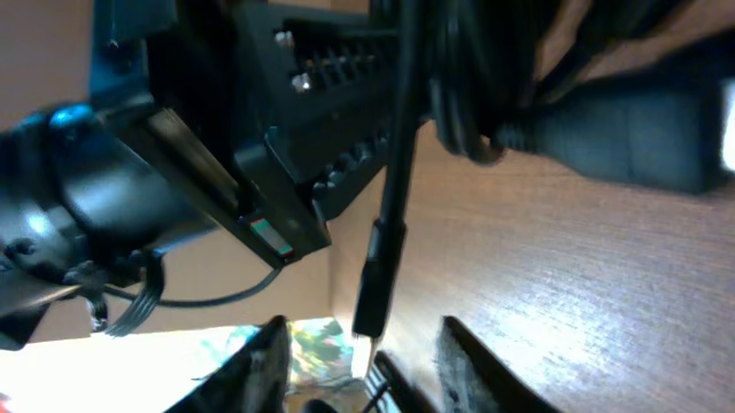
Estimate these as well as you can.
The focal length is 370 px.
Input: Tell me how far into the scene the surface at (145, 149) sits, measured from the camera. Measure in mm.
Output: 87 millimetres.
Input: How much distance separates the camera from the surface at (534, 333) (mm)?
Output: 250 millimetres.
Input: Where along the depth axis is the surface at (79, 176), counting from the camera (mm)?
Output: 105 millimetres.
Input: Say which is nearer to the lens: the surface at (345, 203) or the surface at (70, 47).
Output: The surface at (345, 203).
